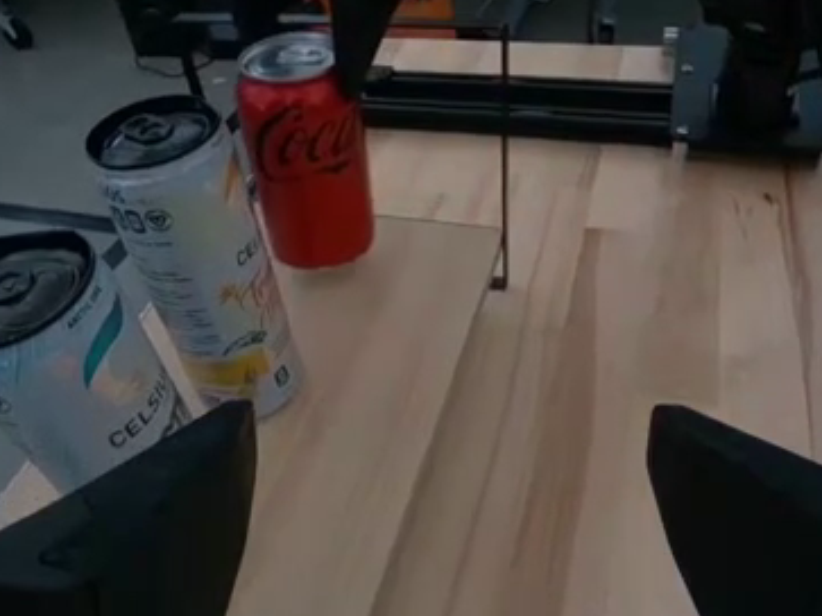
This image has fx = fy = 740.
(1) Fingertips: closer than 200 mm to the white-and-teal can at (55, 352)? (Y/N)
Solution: Y
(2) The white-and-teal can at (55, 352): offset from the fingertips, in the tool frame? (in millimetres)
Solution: 116 mm to the left, then 29 mm down, then 106 mm forward
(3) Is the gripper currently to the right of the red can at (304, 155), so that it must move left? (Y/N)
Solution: Y
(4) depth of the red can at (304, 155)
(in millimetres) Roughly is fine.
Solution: 369 mm
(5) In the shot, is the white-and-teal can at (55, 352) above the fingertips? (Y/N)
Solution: Y
